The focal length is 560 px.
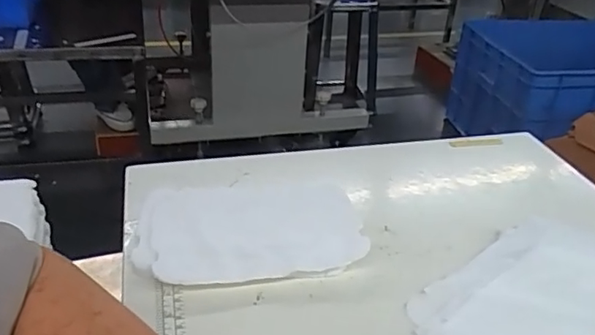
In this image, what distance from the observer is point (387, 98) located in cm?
265.2

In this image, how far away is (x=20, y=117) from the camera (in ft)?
6.44

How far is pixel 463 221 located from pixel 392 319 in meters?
0.16

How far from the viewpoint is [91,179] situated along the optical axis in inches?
60.99

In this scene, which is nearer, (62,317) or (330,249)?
(62,317)

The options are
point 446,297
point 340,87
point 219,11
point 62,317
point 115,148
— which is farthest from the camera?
point 340,87

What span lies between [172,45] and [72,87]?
2.137ft

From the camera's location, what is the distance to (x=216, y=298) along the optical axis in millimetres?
476

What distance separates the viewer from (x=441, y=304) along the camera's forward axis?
18.40 inches

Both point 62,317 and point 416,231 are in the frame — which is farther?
point 416,231

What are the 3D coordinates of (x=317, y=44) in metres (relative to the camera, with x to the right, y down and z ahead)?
(0.082, -0.501, 2.281)

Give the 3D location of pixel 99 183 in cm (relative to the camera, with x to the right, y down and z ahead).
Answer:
(-54.8, 4.5, 154.7)

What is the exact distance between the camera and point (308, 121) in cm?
219.3

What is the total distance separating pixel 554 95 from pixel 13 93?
1895mm

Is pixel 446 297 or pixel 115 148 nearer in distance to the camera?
pixel 446 297

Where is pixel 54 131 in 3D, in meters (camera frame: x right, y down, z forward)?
(-0.911, -0.136, 2.100)

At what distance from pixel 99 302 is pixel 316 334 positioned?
18.0 cm

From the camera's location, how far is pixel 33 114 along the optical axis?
2.06 metres

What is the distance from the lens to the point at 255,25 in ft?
6.08

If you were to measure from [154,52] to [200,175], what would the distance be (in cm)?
208.1

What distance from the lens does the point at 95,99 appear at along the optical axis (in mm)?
2001

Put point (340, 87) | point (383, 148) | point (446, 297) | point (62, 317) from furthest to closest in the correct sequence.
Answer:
point (340, 87)
point (383, 148)
point (446, 297)
point (62, 317)

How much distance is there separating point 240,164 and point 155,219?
140 millimetres
